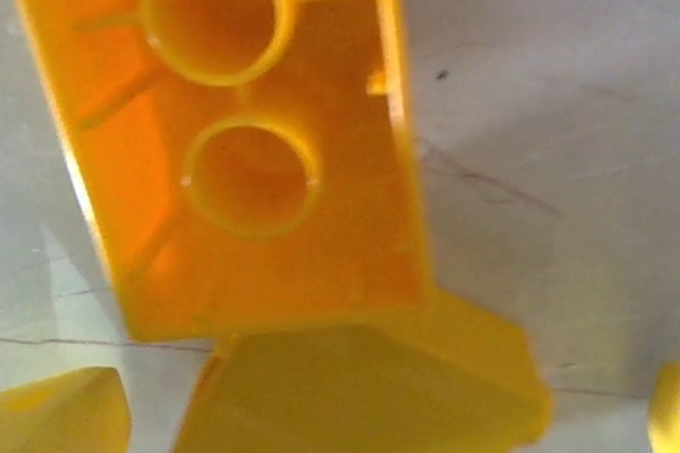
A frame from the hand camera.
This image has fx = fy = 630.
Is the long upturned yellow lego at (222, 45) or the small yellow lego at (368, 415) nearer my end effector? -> the small yellow lego
